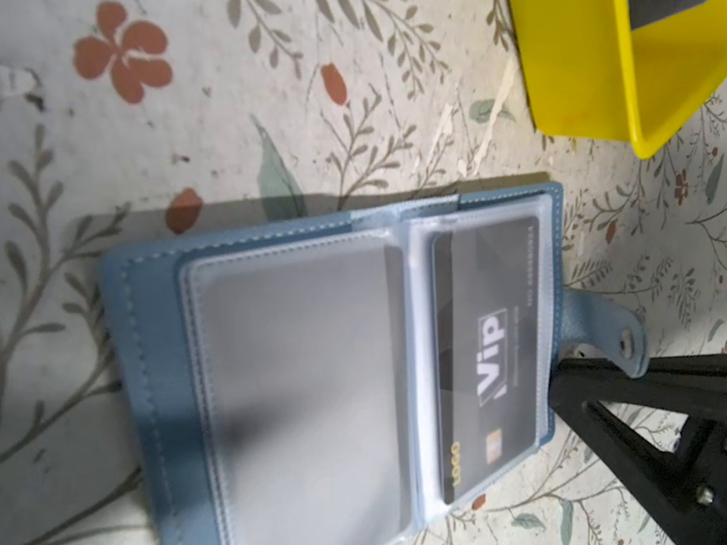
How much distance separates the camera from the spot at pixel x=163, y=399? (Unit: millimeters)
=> Measured from the camera, the spot at pixel x=163, y=399 is 101 millimeters away.
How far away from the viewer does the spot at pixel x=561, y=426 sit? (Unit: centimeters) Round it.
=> The range from the camera to the spot at pixel x=561, y=426 is 21 centimeters.
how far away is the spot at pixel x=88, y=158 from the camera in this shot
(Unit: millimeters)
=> The depth of the spot at pixel x=88, y=158 is 97 millimeters.
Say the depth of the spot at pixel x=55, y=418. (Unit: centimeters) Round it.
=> From the lens, the spot at pixel x=55, y=418 is about 10 centimeters away.
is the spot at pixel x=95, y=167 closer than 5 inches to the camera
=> yes
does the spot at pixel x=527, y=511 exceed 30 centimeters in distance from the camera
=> no
